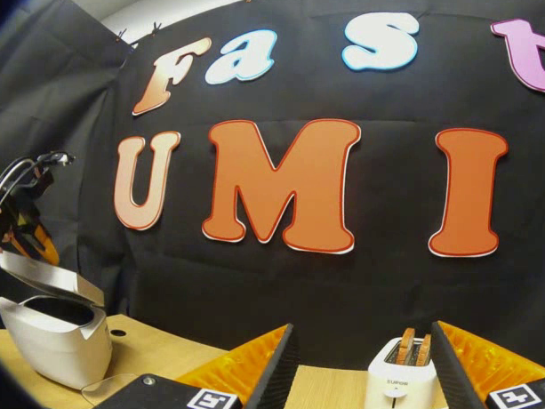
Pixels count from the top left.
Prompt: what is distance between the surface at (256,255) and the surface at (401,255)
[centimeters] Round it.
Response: About 32 centimeters.

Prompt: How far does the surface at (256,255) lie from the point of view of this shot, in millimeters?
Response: Its depth is about 641 millimeters.

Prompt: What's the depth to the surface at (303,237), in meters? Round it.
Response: 0.59 meters.

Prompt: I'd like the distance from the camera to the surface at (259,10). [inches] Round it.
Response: About 29 inches from the camera.

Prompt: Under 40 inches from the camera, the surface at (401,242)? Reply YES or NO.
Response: YES

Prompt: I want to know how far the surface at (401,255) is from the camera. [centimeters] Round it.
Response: Depth: 52 centimeters.

